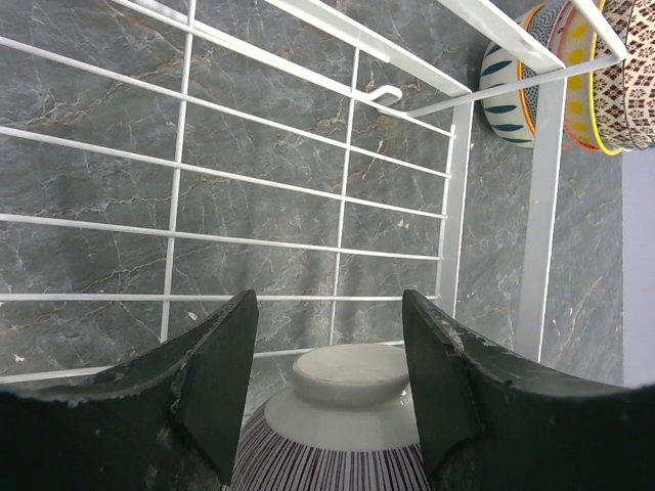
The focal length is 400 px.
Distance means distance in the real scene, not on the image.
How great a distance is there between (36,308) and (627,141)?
0.357 m

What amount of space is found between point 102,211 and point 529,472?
0.187 m

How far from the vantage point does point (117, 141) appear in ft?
0.593

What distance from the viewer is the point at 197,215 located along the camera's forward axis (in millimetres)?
206

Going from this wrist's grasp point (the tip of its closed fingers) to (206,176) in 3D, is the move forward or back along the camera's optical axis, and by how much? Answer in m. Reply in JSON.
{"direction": "forward", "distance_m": 0.058}

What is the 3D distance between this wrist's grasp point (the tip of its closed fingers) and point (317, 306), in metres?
0.110

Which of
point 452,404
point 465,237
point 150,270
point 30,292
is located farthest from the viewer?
point 465,237

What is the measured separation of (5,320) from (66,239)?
0.128 ft

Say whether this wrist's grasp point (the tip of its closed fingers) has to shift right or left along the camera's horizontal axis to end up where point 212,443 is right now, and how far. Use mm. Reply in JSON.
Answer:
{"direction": "left", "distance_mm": 26}

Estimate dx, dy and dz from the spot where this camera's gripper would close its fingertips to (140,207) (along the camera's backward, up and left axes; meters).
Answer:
(-0.040, 0.037, 0.089)

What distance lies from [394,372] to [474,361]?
0.154 feet

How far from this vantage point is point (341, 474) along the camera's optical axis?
0.098 m

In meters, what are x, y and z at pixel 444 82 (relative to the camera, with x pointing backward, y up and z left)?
(-0.240, 0.098, -0.067)

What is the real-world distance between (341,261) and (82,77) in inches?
6.71

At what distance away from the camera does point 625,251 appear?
0.607 metres

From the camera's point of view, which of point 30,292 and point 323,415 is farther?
point 30,292

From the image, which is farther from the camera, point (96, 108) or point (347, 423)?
point (96, 108)

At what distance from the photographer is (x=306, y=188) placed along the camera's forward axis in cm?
24.5

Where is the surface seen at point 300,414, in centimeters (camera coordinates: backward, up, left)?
(-11.6, -4.9, 1.0)

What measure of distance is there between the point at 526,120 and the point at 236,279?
0.805 ft

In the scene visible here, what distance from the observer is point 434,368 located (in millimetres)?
98

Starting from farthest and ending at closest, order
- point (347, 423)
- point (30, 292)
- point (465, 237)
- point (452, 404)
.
point (465, 237) → point (30, 292) → point (347, 423) → point (452, 404)

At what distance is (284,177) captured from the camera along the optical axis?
0.235 metres

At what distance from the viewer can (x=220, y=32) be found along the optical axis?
0.196m

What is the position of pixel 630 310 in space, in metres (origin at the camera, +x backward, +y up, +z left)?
(-0.613, -0.102, -0.462)

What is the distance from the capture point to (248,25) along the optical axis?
21.5cm

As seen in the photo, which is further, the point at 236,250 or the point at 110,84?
the point at 236,250
